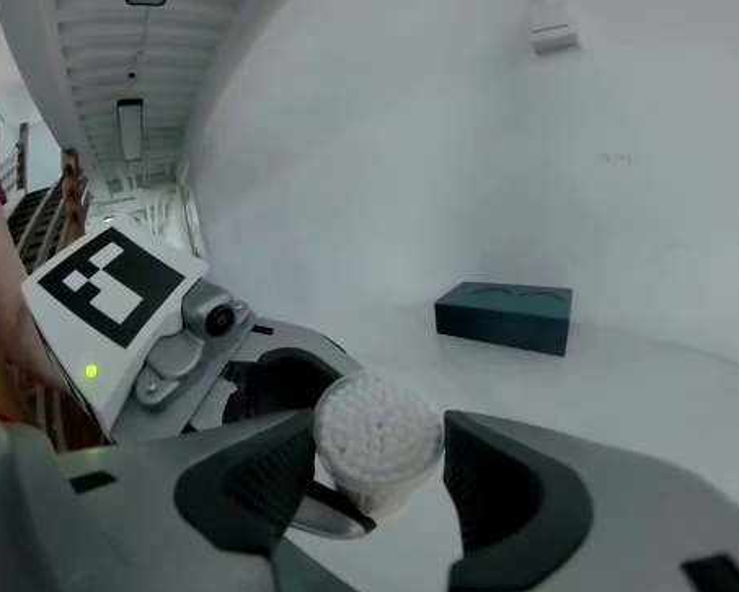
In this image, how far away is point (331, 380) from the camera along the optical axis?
0.14 m

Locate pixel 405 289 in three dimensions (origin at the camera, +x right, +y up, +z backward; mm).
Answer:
(103, 18, -701)

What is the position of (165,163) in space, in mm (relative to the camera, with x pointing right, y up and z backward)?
(-2776, 1762, -2542)

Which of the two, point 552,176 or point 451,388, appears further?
point 552,176

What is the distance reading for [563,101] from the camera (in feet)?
0.99

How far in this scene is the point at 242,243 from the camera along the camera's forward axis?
1.49 meters

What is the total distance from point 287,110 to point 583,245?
107.2cm

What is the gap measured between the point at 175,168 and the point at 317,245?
3561 millimetres

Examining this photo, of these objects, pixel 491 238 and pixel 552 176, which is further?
pixel 491 238

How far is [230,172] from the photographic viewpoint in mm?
1345

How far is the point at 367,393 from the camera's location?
0.353 feet

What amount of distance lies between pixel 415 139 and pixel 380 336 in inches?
18.91

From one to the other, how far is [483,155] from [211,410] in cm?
57.9

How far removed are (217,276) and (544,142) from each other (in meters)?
2.61

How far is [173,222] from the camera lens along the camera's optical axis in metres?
3.43

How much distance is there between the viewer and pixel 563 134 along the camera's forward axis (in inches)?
12.82

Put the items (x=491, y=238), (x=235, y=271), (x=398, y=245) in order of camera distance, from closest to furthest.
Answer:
(x=491, y=238) → (x=398, y=245) → (x=235, y=271)

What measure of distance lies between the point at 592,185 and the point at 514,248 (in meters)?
0.20

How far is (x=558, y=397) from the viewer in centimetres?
26.3

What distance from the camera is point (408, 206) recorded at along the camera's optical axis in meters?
0.61

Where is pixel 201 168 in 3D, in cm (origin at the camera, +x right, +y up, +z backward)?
(-151.3, 112.7, -181.6)

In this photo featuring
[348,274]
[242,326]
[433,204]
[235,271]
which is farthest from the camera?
[235,271]

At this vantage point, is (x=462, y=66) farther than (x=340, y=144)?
No
